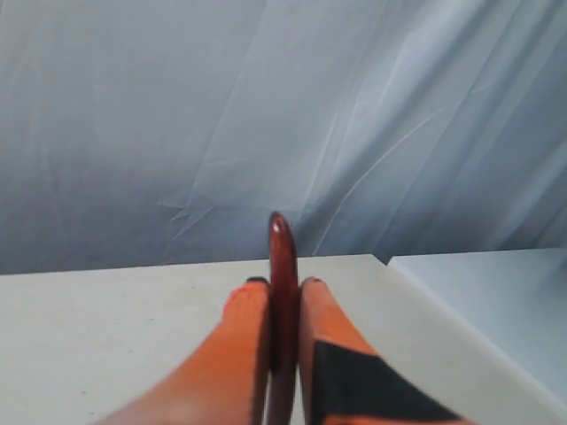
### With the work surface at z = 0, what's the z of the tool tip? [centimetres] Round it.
21 cm

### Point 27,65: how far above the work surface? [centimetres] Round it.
14 cm

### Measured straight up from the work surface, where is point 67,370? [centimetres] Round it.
0 cm

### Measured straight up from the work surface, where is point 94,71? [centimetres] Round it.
15 cm

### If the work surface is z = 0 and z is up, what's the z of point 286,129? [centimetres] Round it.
14 cm

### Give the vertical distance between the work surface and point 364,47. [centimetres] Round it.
29 cm

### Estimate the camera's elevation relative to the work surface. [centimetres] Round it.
28 cm

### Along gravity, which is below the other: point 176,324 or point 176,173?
point 176,324

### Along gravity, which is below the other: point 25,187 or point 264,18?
point 25,187

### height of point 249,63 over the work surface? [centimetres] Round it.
21 cm

